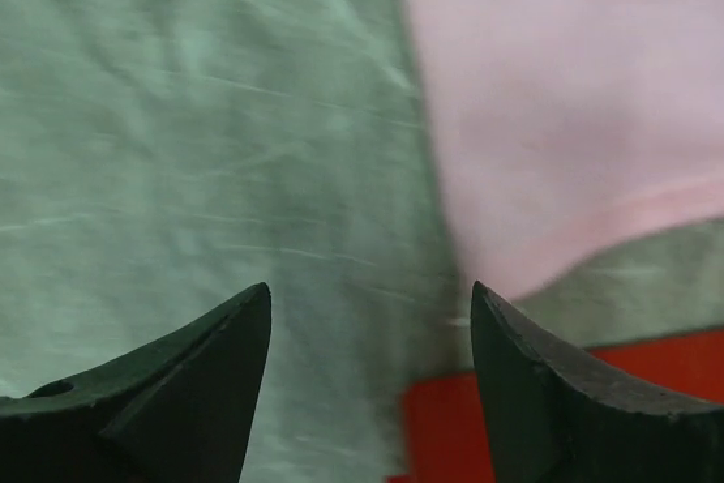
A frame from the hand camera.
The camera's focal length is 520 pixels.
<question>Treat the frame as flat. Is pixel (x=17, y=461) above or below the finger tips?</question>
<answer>below</answer>
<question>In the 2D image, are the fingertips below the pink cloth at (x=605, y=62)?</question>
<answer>yes</answer>
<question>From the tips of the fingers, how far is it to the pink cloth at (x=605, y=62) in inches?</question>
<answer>3.7 inches</answer>
